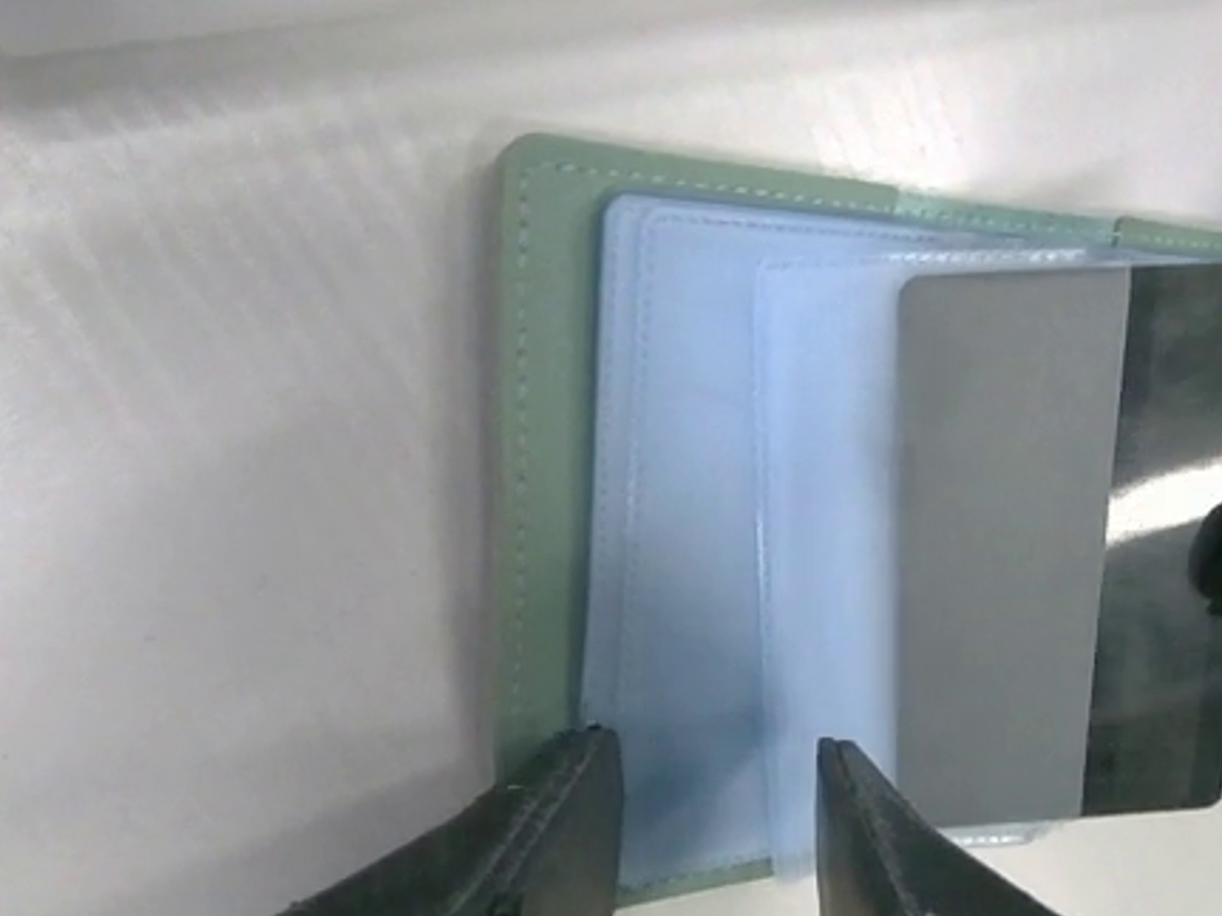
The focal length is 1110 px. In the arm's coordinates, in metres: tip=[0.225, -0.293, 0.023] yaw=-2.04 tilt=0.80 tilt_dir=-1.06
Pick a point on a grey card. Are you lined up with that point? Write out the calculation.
Grey card: at (1084, 406)
Spot straight below the gripper: (679, 719)
Gap right in the image: about 0.060 m
Gap up in the image: about 0.041 m
Image right, in the arm's axes = (cos(yaw), sin(yaw)) = (cos(-2.04), sin(-2.04)) = (-0.452, -0.892)
Image up, in the arm's axes = (-sin(yaw), cos(yaw)) = (0.892, -0.452)
Move = gap right * image right + gap up * image up = 0.060 * (-0.452, -0.892) + 0.041 * (0.892, -0.452) = (0.009, -0.072) m
New position = tip + move = (0.225, -0.293) + (0.009, -0.072) = (0.234, -0.365) m
Distance to move = sqrt(0.009^2 + (-0.072)^2) = 0.073 m
Lined up (within 0.02 m)? 0.073 >= 0.02, so no
